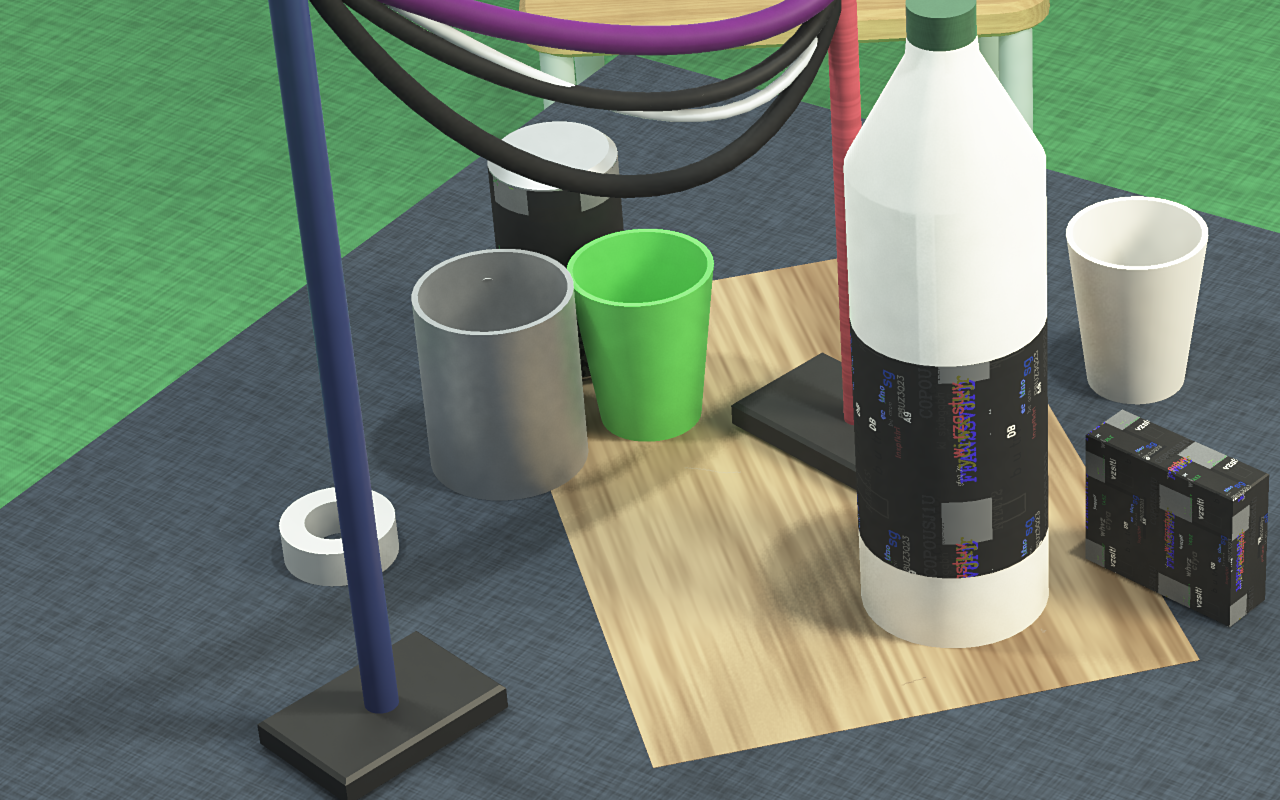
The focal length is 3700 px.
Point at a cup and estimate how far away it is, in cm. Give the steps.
Position in the image: (1136, 294)
Endpoints: (1137, 197), (1137, 403)
Size in pixels = 403 - 197 = 206 px
Actual size ≈ 10.4 cm
Distance from the camera = focal length · actual size / size in pixels = 3700 · 10.4 / 206 = 186.8 cm
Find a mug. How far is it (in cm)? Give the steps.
Position in the image: (501, 373)
Endpoints: (488, 250), (511, 499)
Size in pixels = √((511 - 488)² + (499 - 250)²) = 250 px
Actual size ≈ 12.5 cm
Distance from the camera = focal length · actual size / size in pixels = 3700 · 12.5 / 250 = 185.0 cm
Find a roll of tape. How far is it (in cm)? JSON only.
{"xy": [321, 523], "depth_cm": 180.2}
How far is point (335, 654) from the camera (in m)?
1.728
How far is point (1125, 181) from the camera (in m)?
3.668
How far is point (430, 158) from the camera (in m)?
3.798
